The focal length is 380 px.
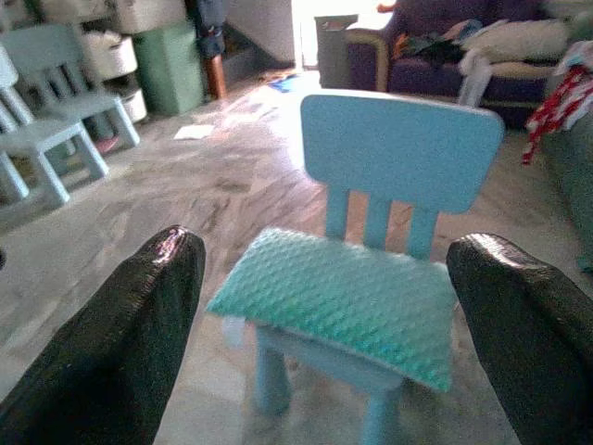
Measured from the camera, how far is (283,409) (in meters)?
0.872

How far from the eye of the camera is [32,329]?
3.648 ft

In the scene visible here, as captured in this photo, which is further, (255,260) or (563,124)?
(563,124)

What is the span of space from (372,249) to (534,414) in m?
0.682

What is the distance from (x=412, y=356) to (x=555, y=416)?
1.773 feet

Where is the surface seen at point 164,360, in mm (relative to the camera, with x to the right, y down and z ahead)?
(-27, 27, 74)

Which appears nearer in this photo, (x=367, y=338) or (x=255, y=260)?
(x=367, y=338)

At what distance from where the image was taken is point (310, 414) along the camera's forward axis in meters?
0.867

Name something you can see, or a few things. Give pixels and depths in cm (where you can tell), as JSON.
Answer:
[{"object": "pillow", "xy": [347, 298], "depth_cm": 64.3}, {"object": "green bin", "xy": [172, 66]}]

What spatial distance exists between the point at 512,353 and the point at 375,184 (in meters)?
0.666

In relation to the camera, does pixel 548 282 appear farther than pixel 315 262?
No

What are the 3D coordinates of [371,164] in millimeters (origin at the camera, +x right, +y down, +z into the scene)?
(136, -107, 714)

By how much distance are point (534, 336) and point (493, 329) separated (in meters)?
0.014

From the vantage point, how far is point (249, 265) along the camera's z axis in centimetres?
73.0

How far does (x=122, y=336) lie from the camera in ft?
0.198

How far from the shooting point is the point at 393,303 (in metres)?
0.632

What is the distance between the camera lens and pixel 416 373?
1.830 ft

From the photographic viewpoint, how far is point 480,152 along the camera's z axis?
614mm
